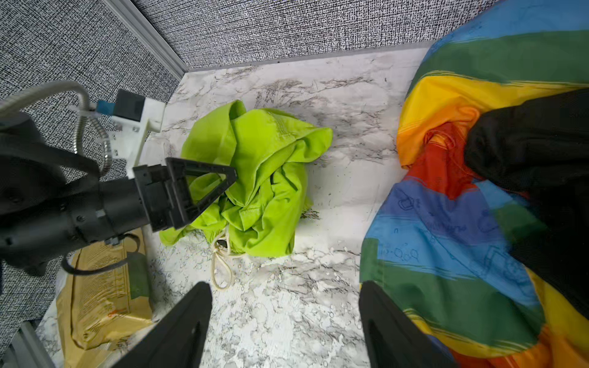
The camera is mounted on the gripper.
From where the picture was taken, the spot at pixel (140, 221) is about 22.5cm away.
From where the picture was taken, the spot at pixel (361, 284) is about 25.2cm away.
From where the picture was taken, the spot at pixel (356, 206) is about 29.5cm away.
